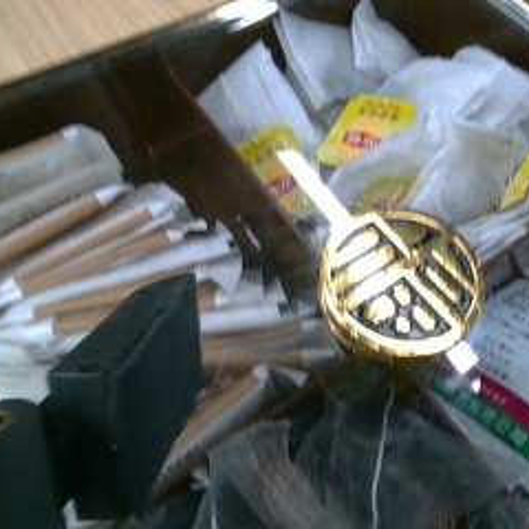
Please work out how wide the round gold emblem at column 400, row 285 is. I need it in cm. Approximately 3.2 centimetres
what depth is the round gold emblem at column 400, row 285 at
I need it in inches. Approximately 3.7 inches
